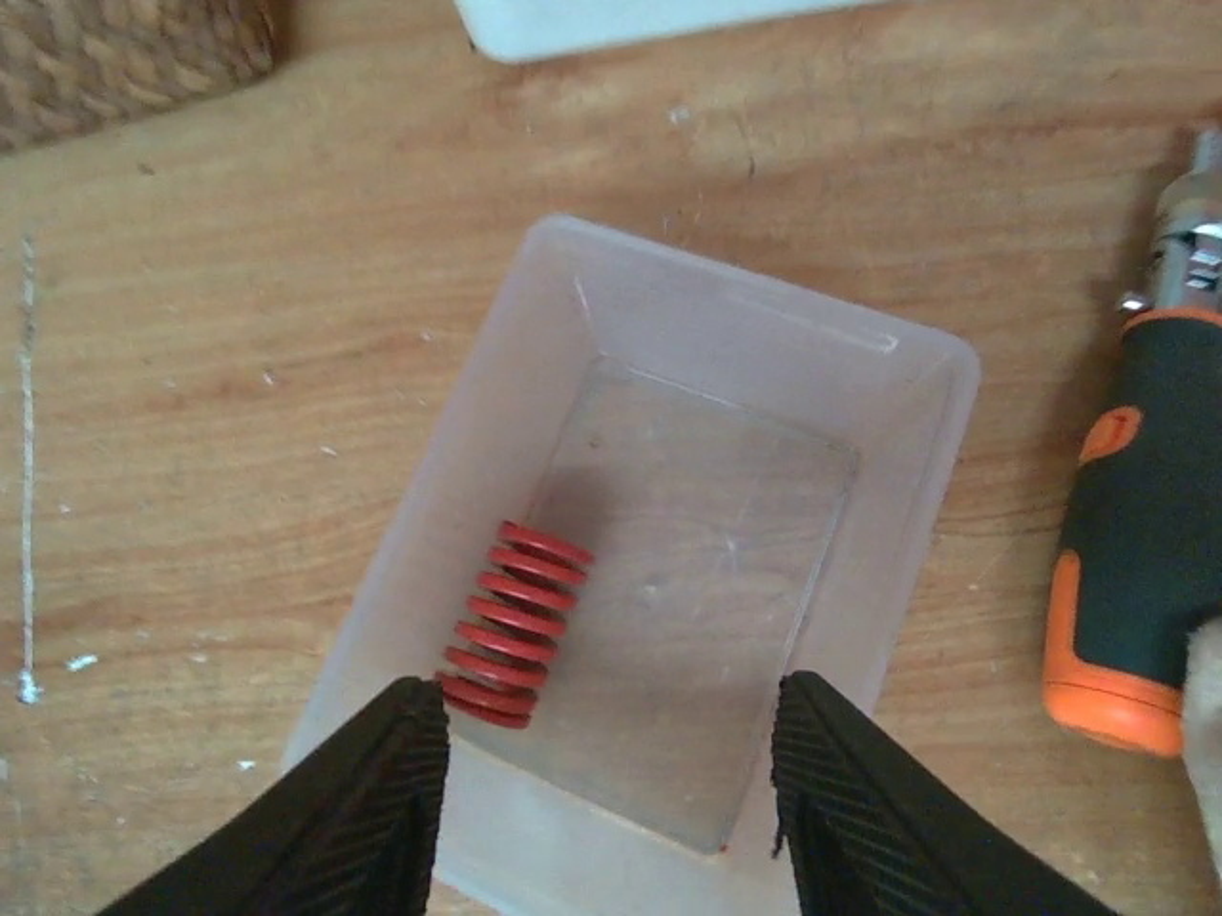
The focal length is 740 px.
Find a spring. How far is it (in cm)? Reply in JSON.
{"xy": [493, 687], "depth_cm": 19.6}
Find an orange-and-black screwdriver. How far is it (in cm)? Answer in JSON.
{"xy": [1138, 563], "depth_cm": 18.0}
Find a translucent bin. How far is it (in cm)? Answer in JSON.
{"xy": [739, 434], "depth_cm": 23.2}
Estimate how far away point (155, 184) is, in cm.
28.4
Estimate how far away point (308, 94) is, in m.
0.287
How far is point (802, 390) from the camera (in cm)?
20.0
